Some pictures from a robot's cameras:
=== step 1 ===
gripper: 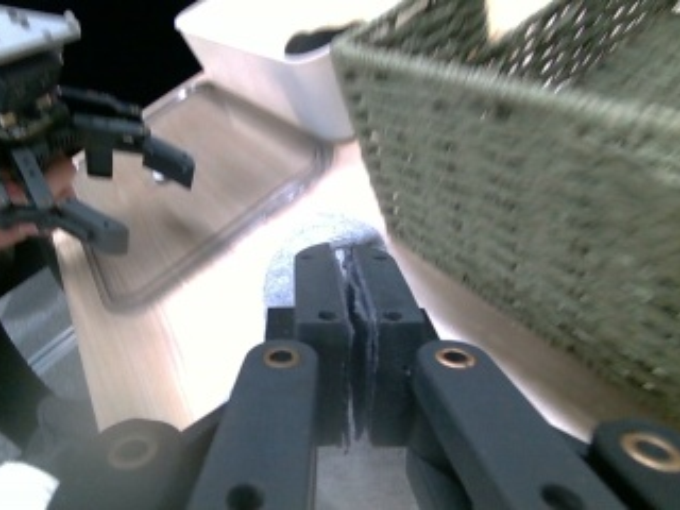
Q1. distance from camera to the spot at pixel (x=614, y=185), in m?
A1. 0.129 m

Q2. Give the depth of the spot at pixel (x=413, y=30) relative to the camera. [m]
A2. 0.215 m

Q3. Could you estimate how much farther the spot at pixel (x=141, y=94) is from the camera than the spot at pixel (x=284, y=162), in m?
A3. 0.876 m

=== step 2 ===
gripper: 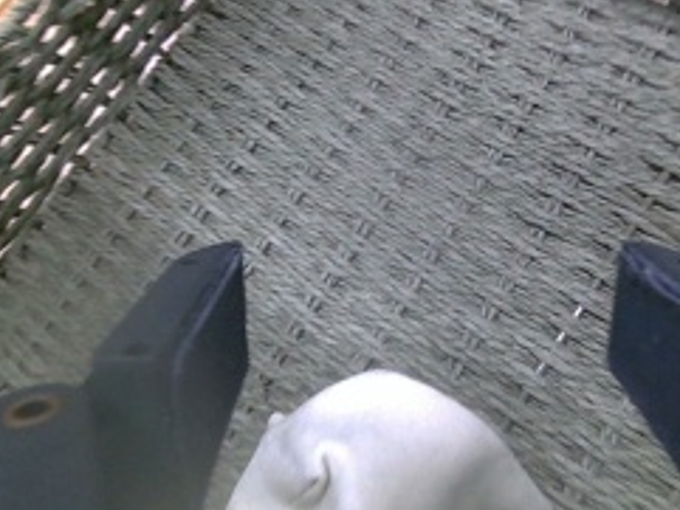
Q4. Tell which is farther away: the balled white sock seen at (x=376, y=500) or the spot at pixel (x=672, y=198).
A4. the spot at pixel (x=672, y=198)

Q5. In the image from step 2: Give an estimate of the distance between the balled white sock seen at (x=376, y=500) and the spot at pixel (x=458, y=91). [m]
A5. 0.140 m

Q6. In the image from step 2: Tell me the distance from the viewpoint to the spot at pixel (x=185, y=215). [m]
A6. 0.231 m

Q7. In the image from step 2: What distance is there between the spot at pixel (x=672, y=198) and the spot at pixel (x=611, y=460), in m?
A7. 0.084 m

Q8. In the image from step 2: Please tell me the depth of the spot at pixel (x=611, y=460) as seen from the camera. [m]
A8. 0.174 m

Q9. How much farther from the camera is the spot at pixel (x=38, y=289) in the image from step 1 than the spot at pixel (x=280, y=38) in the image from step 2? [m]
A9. 1.275 m

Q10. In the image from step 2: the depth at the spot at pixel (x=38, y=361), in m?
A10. 0.231 m

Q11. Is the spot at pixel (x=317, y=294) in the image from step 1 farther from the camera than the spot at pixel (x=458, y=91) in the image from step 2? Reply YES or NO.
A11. NO

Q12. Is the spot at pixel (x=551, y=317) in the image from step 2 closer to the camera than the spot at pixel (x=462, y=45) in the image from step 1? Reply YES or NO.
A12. YES

